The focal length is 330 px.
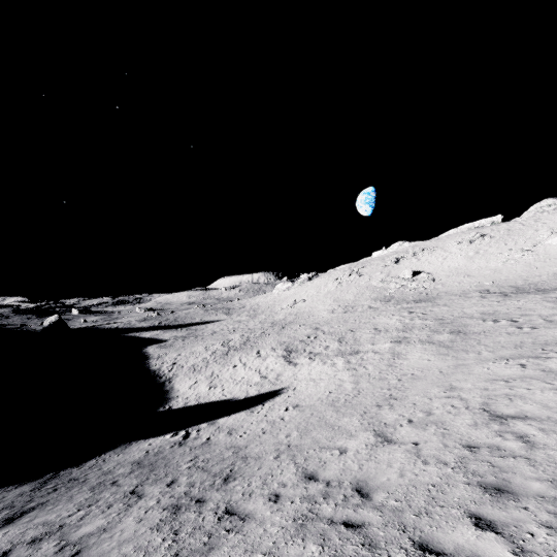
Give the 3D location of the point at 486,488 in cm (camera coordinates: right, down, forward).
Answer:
(373, 379, 616)

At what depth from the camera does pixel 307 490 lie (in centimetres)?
765

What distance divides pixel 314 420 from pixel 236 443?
3315 mm

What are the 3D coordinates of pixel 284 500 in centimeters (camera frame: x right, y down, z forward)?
(11, 489, 735)

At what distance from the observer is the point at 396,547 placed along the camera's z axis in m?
4.99

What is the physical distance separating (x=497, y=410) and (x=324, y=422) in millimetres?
6004

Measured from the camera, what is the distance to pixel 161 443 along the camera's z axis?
1600cm

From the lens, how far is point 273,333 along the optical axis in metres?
40.9

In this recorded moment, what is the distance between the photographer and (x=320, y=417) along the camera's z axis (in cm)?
1422

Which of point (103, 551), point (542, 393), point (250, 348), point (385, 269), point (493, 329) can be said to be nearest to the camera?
point (103, 551)

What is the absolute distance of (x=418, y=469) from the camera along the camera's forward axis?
7467 millimetres

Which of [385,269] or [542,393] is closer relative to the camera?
[542,393]

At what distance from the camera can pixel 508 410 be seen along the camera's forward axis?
32.5ft

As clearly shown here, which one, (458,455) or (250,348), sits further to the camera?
(250,348)

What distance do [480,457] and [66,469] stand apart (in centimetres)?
1533

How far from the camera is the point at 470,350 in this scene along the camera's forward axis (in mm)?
18517

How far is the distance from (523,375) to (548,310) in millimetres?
13566

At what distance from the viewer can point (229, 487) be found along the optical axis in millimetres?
8870

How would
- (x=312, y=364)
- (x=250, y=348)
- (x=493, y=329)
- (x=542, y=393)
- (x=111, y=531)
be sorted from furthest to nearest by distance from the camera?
(x=250, y=348) > (x=312, y=364) > (x=493, y=329) > (x=542, y=393) > (x=111, y=531)

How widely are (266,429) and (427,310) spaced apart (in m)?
24.4

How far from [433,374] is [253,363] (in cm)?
1771

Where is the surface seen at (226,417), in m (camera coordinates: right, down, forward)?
(-2.92, 7.73, 18.40)

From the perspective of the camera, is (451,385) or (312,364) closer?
(451,385)
